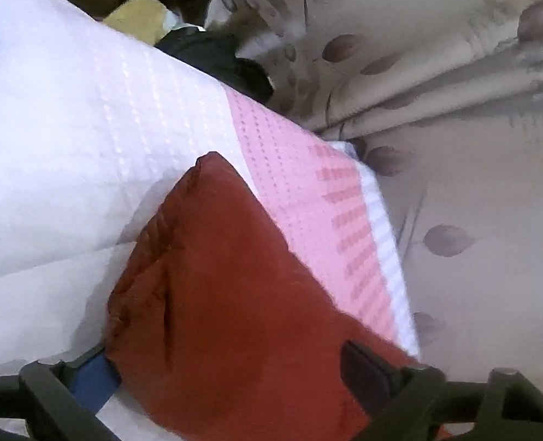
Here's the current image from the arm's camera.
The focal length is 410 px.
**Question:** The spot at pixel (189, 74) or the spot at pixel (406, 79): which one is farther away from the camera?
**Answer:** spot at pixel (406, 79)

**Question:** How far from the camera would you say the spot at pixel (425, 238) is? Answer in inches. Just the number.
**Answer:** 25.2

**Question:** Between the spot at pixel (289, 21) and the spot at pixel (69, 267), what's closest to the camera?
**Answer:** spot at pixel (69, 267)

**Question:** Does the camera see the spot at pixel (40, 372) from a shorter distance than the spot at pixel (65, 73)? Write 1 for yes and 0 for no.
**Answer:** 1

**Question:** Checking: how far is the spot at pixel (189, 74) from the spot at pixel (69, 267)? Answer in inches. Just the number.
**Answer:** 6.4

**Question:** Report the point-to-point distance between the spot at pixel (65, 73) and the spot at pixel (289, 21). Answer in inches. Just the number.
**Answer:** 25.1

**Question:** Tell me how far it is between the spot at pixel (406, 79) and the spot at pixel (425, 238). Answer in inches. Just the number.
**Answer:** 10.0

